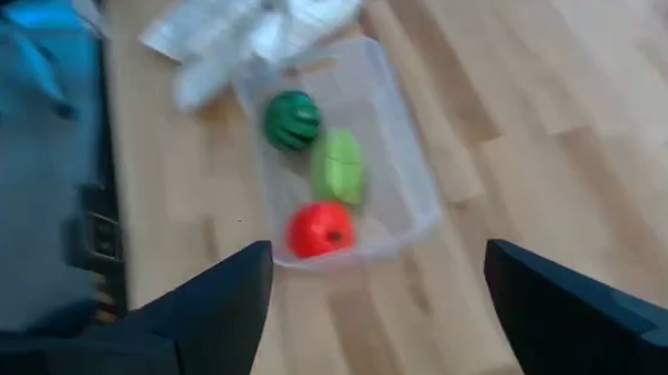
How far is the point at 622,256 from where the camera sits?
0.34 metres

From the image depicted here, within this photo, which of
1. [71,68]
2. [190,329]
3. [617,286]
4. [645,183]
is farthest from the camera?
[71,68]

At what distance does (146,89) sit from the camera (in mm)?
492

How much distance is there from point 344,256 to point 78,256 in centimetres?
24.1

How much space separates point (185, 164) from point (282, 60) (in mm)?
157

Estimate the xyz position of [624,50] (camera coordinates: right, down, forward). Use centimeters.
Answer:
(31.1, -14.7, 41.1)

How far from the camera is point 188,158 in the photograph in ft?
1.45

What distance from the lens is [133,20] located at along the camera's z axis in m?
0.55

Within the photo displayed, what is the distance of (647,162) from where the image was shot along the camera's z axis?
0.36 meters

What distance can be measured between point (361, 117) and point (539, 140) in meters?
0.18

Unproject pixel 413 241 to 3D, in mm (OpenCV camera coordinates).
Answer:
(75, 51, 369)

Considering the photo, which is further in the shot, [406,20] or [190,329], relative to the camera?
[406,20]

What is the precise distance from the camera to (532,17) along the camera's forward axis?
0.45m

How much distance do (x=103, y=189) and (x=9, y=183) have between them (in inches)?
4.02

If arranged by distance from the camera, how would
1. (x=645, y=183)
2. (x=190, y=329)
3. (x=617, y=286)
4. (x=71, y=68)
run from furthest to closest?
(x=71, y=68) > (x=645, y=183) > (x=617, y=286) > (x=190, y=329)

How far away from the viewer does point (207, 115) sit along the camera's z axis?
1.515 feet

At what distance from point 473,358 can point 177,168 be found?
1.153 feet

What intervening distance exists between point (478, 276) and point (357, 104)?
219mm

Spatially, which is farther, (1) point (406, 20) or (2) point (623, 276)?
(1) point (406, 20)

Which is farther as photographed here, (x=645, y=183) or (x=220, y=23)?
(x=220, y=23)

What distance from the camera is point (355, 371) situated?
1.096 feet

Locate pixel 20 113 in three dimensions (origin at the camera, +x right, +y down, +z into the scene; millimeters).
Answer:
(-379, -89, 484)

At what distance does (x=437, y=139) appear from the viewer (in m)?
0.41
